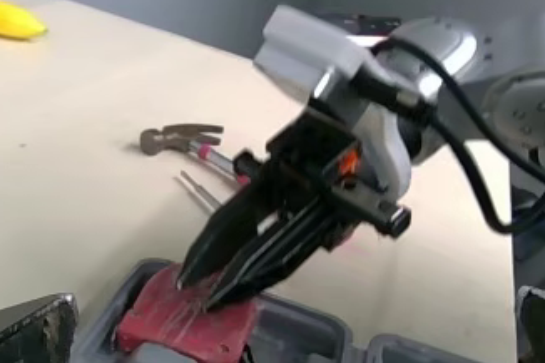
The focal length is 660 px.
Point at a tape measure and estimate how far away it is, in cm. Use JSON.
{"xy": [179, 323], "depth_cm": 30.4}
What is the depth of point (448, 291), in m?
0.41
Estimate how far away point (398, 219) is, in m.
0.29
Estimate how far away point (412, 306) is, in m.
0.39
